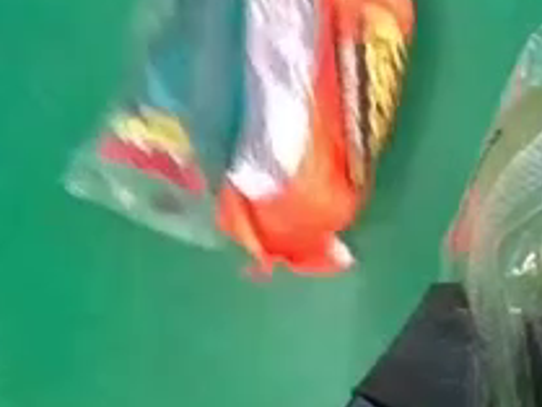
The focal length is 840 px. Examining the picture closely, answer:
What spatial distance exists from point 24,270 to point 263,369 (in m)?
0.060

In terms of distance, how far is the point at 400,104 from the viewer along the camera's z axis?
0.172 metres

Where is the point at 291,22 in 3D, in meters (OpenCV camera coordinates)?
(0.004, -0.035, 0.163)

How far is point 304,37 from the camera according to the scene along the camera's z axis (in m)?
0.161

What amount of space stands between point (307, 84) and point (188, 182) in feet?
0.106

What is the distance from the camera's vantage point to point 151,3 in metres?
0.190

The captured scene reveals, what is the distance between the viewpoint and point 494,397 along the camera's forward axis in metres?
0.093

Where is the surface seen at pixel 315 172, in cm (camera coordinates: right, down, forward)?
(0.9, -0.6, 15.6)

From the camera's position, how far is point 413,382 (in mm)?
78

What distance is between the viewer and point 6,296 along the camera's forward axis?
20.7 cm

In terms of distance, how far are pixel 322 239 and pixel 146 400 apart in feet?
0.201

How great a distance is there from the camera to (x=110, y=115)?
0.196 meters

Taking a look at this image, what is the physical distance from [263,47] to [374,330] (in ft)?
0.202

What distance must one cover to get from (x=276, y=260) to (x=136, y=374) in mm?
51

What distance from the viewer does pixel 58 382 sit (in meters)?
0.203

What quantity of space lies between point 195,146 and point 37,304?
2.36 inches

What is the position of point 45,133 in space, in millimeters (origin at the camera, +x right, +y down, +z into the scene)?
(-49, -16, 202)

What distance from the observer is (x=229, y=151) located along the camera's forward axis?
0.554 feet
